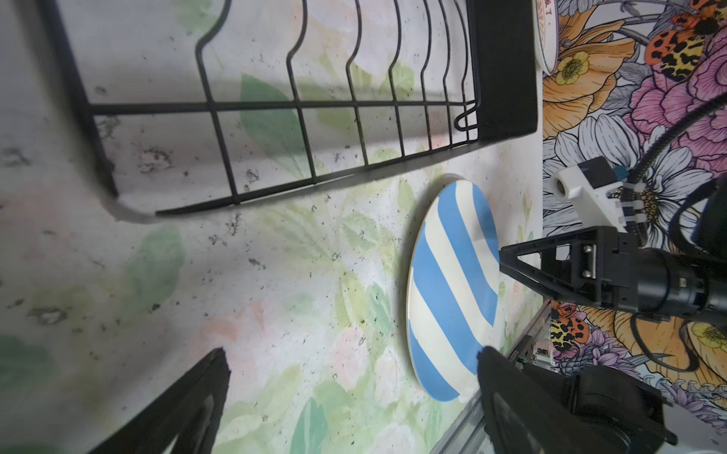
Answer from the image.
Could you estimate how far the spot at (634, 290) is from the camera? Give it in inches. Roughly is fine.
9
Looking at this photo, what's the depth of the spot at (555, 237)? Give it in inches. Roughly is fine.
9
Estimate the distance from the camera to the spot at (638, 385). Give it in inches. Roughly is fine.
12
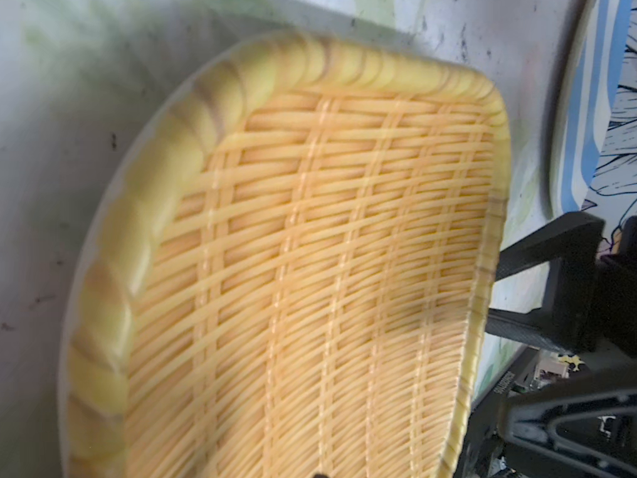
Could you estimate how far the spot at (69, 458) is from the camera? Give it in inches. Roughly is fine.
2
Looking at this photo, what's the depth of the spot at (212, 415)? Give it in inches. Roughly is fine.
4
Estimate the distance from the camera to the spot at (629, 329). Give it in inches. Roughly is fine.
9
